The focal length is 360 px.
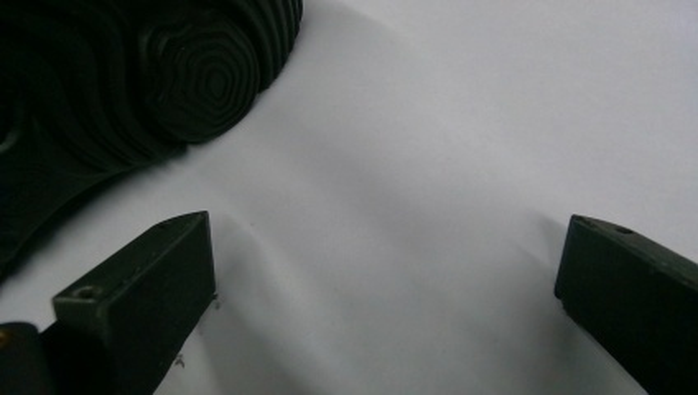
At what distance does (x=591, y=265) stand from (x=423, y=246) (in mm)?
46

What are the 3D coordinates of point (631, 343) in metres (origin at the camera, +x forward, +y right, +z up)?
(0.066, 0.052, -0.027)

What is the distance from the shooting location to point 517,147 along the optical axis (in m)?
0.12

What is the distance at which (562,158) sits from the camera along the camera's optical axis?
0.12 metres

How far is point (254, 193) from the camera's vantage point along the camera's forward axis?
12.3 centimetres

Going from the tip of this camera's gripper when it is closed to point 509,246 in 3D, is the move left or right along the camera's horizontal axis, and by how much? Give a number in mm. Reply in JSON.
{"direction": "right", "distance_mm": 41}

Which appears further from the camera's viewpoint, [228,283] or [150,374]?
[228,283]

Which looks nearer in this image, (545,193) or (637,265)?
(637,265)

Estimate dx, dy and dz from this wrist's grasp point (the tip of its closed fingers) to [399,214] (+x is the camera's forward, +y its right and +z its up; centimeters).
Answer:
(0.3, 0.8, 0.1)

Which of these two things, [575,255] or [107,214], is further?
[107,214]

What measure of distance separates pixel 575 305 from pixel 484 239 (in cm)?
3.5

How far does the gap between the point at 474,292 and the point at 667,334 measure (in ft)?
0.16

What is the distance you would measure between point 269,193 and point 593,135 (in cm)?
11.5

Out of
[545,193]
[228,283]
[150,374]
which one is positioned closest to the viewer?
[150,374]

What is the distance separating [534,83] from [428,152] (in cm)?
5.2

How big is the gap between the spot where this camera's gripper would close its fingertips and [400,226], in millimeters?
9

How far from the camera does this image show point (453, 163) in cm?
12.2

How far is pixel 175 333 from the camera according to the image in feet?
0.24

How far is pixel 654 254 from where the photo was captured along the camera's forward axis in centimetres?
6.4

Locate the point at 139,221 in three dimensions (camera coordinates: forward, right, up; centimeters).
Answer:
(11.3, -6.6, -0.8)

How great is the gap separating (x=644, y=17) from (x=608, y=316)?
0.14 metres

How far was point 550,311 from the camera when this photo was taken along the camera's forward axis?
3.75 inches

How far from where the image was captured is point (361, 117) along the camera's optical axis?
0.13 m

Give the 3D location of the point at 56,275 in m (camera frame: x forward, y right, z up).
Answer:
(0.108, -0.088, -0.024)

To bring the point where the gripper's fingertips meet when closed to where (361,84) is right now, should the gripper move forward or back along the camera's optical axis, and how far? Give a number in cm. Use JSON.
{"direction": "forward", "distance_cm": 2.6}

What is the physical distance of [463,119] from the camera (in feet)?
0.43

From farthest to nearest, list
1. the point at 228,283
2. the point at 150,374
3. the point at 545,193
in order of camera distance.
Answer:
the point at 545,193
the point at 228,283
the point at 150,374
